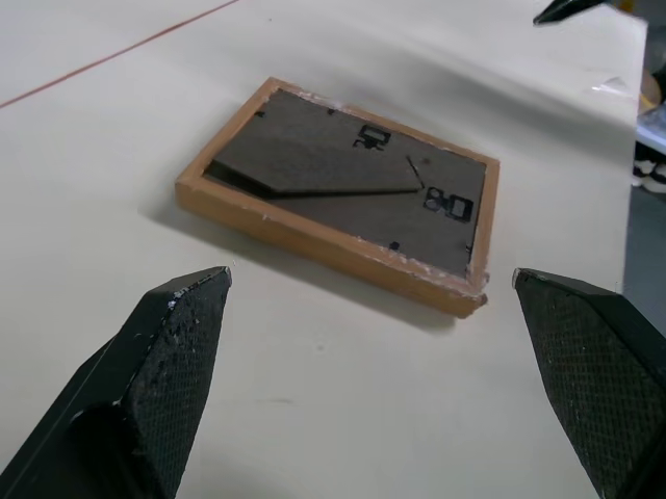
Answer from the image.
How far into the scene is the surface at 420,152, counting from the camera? 25.6cm.
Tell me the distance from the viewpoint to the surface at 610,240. 27.3cm.
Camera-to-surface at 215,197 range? 19.5cm.
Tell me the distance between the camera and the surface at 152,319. 6.7cm.
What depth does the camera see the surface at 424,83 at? 34.4cm.
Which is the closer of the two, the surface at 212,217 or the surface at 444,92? The surface at 212,217.
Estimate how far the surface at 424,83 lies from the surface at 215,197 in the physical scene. 23.0cm.
